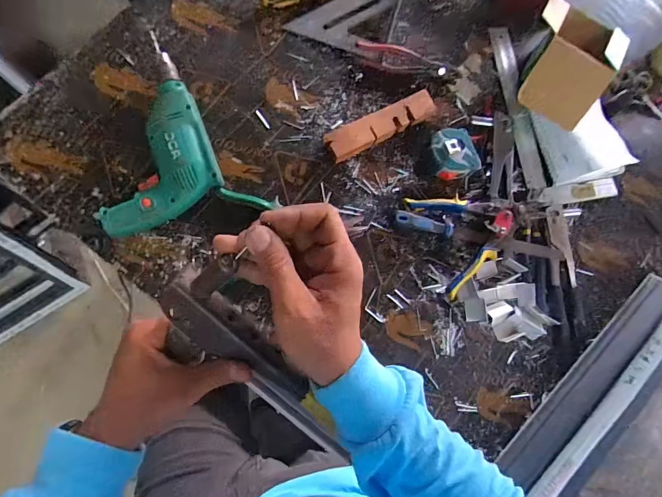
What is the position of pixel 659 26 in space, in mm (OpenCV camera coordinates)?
(664, -448, 783)

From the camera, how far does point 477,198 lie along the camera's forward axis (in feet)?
2.229

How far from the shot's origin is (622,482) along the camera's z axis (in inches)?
24.10

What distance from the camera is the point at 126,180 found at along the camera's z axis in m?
0.586

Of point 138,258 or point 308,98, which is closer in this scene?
point 138,258

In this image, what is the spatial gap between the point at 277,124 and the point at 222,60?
0.136 meters

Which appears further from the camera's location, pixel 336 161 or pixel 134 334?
pixel 336 161

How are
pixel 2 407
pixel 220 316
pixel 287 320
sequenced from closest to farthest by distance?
pixel 287 320 → pixel 220 316 → pixel 2 407

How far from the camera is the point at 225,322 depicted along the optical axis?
1.015ft

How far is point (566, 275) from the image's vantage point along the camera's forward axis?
65.2 centimetres

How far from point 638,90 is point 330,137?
0.640 metres

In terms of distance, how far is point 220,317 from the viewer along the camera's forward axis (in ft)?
1.011

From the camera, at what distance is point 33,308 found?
1.193m

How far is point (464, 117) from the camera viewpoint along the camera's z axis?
695 mm

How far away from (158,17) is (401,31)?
0.415 m

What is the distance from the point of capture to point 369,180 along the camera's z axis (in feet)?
2.136

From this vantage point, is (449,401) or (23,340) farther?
(23,340)

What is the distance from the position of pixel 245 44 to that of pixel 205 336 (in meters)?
0.537

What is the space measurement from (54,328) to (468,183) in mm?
1301

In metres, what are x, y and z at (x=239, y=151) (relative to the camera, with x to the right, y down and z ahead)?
(-0.147, -0.155, 0.622)

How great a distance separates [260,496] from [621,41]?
0.879 m

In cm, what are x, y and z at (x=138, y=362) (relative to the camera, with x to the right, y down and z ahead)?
(-16.1, 9.6, 31.9)

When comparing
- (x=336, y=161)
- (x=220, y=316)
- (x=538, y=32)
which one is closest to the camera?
(x=220, y=316)
